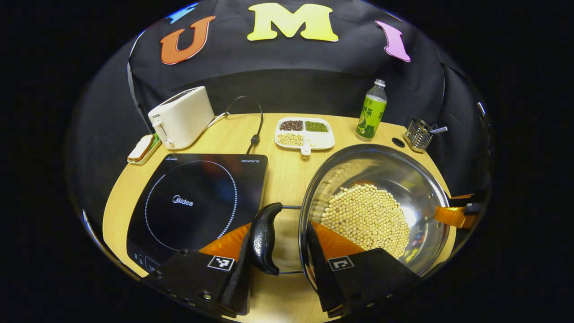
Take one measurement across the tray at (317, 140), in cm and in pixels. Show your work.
Actual span ≈ 15.4 cm
Opposite edges: (275, 134), (333, 137)
Span in pixels = sqrt((333 - 275)^2 + (137 - 134)^2) = 58 px
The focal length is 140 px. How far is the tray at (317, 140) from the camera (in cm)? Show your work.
Distance from the camera = focal length * actual span / span in pixels = 140 * 15.4 / 58 = 37.2 cm
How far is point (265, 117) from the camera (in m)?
0.466
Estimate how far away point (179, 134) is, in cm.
30.9
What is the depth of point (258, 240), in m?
0.096
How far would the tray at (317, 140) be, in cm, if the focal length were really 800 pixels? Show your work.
Distance from the camera = focal length * actual span / span in pixels = 800 * 15.4 / 58 = 212.4 cm
